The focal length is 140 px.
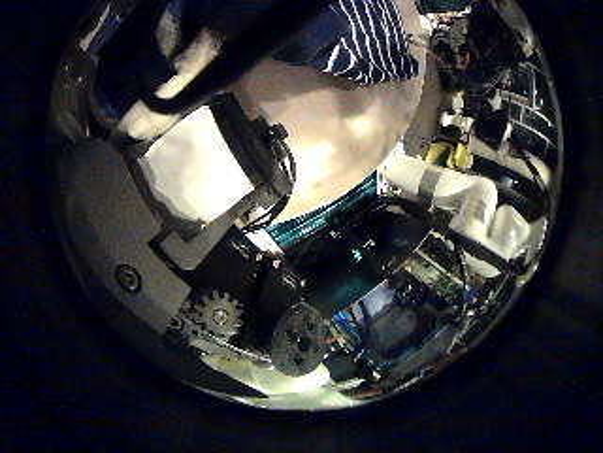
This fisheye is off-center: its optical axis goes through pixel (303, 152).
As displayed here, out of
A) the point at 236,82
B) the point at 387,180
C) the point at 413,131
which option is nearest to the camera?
the point at 236,82

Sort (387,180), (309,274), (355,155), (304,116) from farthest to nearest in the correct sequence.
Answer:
(387,180) > (309,274) > (355,155) > (304,116)

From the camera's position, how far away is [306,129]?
18.9cm

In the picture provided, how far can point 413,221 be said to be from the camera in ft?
1.030

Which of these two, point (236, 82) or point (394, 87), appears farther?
point (394, 87)

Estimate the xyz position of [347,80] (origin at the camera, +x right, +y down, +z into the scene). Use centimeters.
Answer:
(6.5, -10.8, 19.3)

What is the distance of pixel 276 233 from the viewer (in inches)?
11.58

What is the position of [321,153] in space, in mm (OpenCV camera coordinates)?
(26, 2, 209)

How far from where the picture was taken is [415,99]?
11.05 inches

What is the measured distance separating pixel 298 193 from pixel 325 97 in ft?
0.475

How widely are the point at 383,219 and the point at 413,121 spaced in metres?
1.797

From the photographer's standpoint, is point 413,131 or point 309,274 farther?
point 413,131

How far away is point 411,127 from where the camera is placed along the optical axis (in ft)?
5.175

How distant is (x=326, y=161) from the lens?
0.712 feet

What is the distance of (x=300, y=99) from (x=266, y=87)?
4.4cm

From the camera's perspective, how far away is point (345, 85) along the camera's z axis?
195 mm

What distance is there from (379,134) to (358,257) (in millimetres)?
304

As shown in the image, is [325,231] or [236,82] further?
[325,231]

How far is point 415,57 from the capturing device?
25.0cm

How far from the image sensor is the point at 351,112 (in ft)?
0.692

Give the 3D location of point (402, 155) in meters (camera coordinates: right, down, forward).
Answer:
(0.279, 0.008, 0.353)

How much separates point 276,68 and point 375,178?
14.82 inches

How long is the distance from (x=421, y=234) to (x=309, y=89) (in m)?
0.407
